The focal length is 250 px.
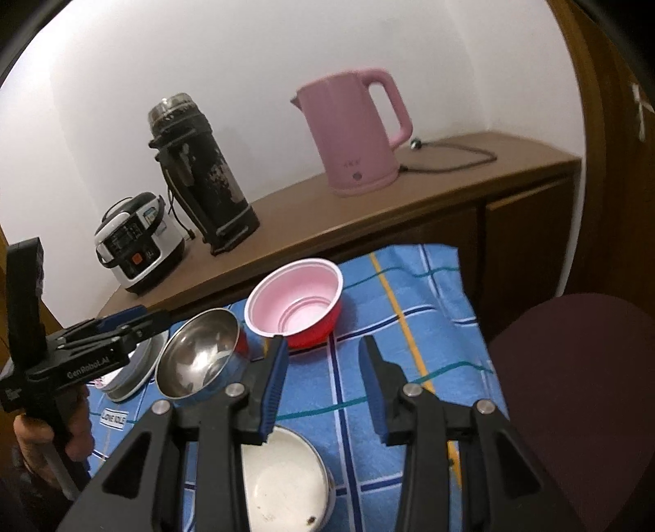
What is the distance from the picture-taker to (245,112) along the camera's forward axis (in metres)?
0.568

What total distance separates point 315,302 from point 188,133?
0.367m

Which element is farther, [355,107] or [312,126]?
[312,126]

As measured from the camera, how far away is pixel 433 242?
388 mm

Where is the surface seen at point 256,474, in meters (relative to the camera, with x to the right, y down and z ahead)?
(-0.055, 0.169, 0.165)

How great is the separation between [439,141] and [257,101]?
52.6 cm

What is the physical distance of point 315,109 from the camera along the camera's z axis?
0.371 m

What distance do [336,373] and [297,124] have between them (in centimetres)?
65.0

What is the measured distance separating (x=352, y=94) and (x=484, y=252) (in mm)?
376

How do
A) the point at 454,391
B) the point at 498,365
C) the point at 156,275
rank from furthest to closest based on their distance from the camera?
the point at 156,275 > the point at 498,365 > the point at 454,391

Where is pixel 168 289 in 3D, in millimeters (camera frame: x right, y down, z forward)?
(-312, 20, 449)

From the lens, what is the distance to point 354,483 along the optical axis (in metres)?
0.143

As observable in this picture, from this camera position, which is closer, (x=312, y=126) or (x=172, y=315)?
(x=312, y=126)

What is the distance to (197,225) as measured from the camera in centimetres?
42.4

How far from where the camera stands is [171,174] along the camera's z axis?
13.91 inches

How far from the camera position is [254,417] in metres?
0.070

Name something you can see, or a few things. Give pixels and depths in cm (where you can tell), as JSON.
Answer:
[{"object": "dark red chair seat", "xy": [572, 389]}, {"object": "white enamel bowl", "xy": [287, 483], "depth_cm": 15.5}, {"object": "steel bowl", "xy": [201, 356], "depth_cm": 28.8}]

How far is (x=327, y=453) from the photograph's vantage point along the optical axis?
171 millimetres
